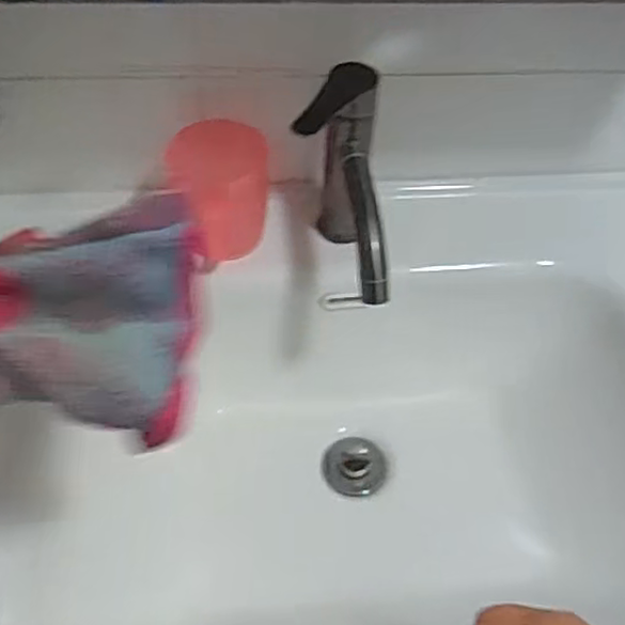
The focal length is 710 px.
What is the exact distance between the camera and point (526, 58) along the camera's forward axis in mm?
681

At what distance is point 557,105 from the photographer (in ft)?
2.31

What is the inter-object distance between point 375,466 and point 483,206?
0.957 ft

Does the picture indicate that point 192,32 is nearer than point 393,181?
Yes

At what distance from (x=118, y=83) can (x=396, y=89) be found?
27.8cm

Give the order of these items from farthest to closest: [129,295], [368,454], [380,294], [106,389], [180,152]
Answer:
[368,454] → [180,152] → [380,294] → [129,295] → [106,389]

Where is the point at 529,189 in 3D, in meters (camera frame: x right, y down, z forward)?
(0.231, -0.131, 0.735)

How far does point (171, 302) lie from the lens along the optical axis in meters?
0.33

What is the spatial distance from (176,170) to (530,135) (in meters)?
0.37

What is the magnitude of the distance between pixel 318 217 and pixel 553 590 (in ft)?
1.32

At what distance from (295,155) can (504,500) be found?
39.1cm

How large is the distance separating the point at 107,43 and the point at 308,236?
0.25m

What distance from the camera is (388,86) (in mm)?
709

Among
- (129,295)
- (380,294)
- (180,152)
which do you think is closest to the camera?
(129,295)

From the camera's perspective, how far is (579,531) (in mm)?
667

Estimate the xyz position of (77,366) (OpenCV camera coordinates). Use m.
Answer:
(-0.090, 0.020, 0.281)

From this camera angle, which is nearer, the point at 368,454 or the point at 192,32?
the point at 192,32

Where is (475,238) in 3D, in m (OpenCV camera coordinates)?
(0.175, -0.080, 0.748)

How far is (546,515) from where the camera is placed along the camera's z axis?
68.8 centimetres

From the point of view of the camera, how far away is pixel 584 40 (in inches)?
26.17

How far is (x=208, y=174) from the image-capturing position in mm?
611

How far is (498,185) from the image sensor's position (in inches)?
29.46

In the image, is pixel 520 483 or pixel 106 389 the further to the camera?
pixel 520 483
